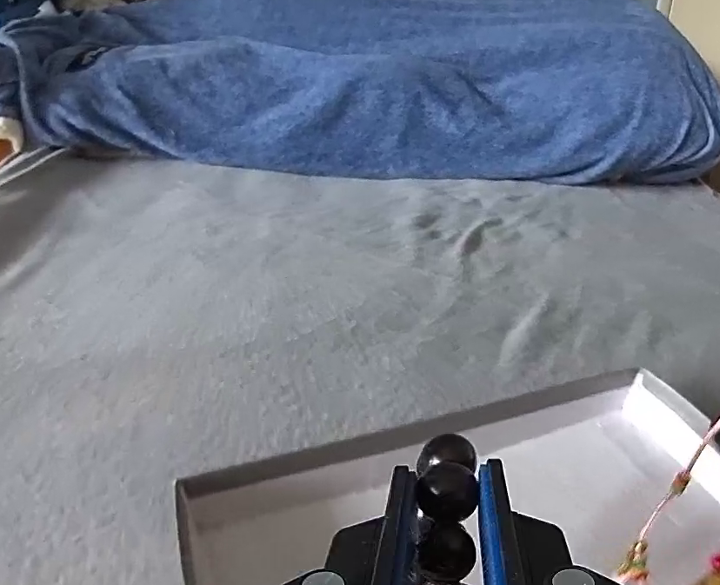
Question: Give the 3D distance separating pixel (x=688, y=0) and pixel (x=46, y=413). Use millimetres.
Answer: Approx. 2153 millimetres.

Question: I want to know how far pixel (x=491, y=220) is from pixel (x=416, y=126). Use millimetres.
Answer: Approx. 268 millimetres.

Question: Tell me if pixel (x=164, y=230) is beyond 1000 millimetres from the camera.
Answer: No.

